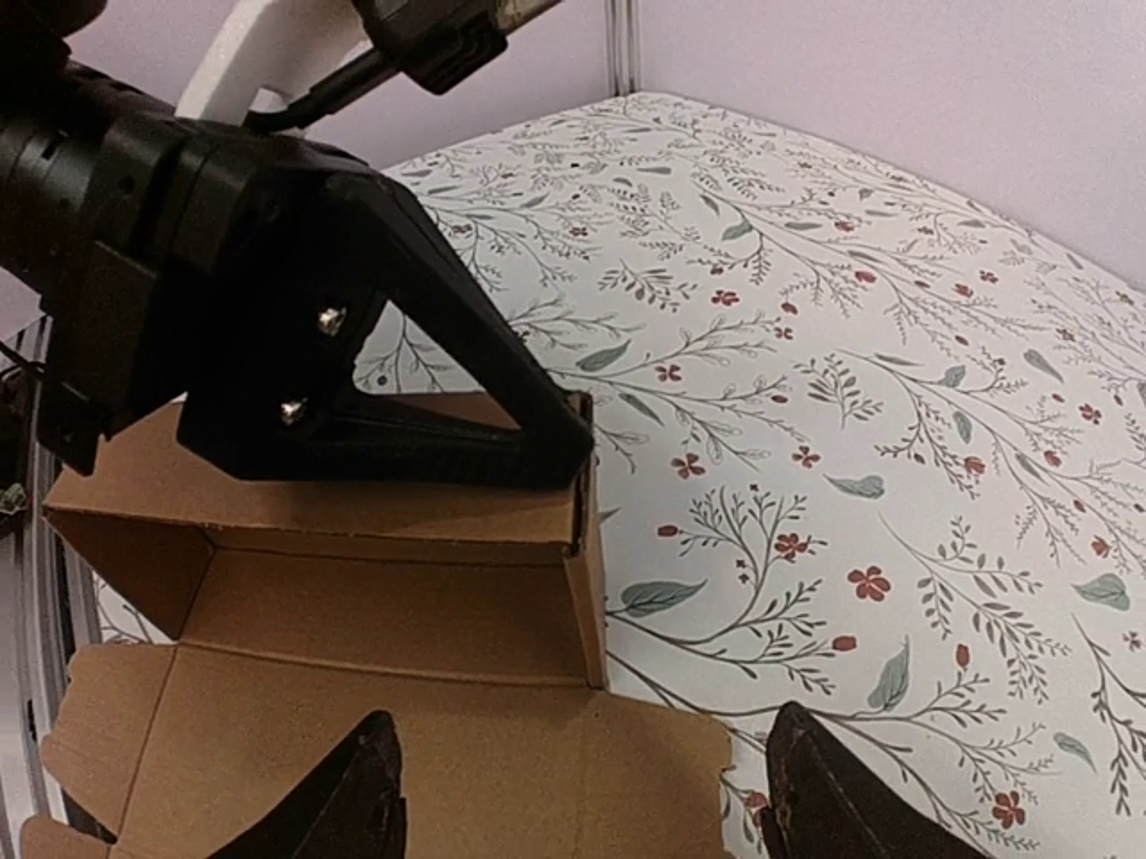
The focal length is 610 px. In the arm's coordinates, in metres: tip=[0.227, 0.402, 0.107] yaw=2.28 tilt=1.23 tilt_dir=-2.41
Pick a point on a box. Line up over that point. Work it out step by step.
Box: at (316, 603)
Going straight down, the gripper lands at: (606, 823)
Offset right in the picture ≈ -0.112 m
Offset up in the picture ≈ 0.082 m
Picture right, in the arm's axes = (cos(yaw), sin(yaw)) = (cos(2.28), sin(2.28)) = (-0.651, 0.759)
Picture up, in the arm's axes = (-sin(yaw), cos(yaw)) = (-0.759, -0.651)
Move = offset right · picture right + offset up · picture up = -0.112 · (-0.651, 0.759) + 0.082 · (-0.759, -0.651) = (0.011, -0.138) m
New position = tip + move = (0.227, 0.402) + (0.011, -0.138) = (0.238, 0.264) m
Distance to move = √(0.011² + (-0.138)²) = 0.138 m
Lined up already (within 0.02 m)? 0.138 ≥ 0.02, so no
